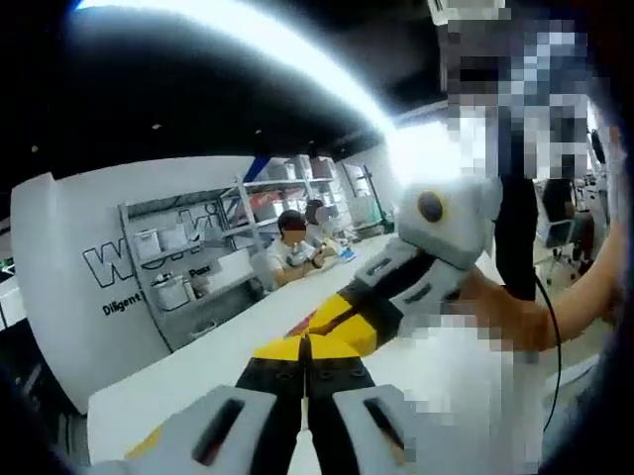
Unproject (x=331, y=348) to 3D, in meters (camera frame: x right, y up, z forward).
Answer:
(0.009, -0.053, 0.092)

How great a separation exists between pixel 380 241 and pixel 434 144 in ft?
12.37

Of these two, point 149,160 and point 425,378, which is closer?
point 425,378

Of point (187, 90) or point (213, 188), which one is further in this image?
point (213, 188)

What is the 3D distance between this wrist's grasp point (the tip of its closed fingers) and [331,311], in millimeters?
23

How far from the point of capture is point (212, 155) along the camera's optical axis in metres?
3.06

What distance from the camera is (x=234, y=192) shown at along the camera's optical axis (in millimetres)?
2895

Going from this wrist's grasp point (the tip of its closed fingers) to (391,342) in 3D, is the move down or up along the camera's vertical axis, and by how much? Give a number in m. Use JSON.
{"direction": "down", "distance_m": 0.217}

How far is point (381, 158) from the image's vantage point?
15.503ft

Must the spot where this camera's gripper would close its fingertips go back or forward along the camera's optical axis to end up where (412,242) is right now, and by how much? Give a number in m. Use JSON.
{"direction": "forward", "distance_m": 0.035}

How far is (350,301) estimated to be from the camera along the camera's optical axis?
14.5cm

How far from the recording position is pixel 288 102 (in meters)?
2.56

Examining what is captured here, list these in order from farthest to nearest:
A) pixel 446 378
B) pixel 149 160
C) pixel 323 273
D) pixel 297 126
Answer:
pixel 297 126 > pixel 149 160 > pixel 323 273 > pixel 446 378

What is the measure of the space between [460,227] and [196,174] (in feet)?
11.09

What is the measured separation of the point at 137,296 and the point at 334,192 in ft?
14.20

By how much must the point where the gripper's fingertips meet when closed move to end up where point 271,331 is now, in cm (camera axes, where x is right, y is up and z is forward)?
(-15.8, -30.4, 63.6)

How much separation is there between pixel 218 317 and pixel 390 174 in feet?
15.31

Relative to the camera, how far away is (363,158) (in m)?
5.05

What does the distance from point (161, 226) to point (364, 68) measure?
352.5 centimetres

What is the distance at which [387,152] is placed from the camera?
180.63 inches

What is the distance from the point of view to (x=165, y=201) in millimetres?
1931

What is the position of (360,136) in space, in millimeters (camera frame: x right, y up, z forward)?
(1141, 2530, 4527)

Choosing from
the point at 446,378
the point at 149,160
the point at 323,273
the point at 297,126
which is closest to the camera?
the point at 446,378

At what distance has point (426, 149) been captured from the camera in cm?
396.7

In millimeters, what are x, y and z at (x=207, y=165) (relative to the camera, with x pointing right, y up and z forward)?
(-1691, 1208, 2919)

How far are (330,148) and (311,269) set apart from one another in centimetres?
423.2

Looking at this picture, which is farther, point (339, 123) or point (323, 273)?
point (339, 123)
